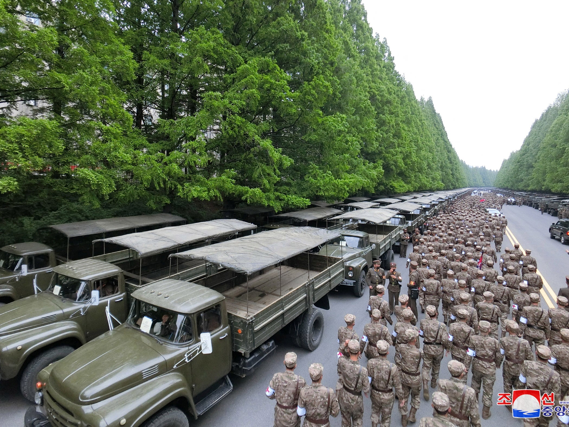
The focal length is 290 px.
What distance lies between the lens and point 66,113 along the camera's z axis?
886 cm

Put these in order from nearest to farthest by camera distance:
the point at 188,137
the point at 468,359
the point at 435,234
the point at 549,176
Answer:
the point at 468,359 → the point at 188,137 → the point at 435,234 → the point at 549,176

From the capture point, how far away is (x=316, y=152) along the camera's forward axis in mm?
16445

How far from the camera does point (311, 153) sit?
16.5m

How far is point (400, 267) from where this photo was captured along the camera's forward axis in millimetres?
12946

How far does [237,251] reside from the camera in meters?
6.05

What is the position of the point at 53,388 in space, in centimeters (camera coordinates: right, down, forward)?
(-275, 209, 345)

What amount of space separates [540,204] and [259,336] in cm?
4980

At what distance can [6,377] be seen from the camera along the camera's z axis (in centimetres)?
426

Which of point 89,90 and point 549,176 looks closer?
point 89,90

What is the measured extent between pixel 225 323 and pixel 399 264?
10.9 metres

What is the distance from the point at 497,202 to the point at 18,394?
49207 mm

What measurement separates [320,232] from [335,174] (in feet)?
27.3

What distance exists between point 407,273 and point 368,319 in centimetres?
479

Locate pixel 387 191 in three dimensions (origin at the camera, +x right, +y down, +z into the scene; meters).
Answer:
(11.82, -2.56, 33.74)

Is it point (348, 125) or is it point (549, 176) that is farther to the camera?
point (549, 176)

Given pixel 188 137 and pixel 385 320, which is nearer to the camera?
pixel 385 320

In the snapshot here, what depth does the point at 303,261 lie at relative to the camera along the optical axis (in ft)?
30.3

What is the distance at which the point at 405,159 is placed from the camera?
1297 inches

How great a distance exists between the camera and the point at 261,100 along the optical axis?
13.3 meters

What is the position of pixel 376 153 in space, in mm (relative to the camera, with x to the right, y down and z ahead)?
(8544, -5540, 27183)

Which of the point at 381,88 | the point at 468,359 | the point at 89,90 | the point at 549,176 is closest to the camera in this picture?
the point at 468,359

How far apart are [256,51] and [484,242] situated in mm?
13598
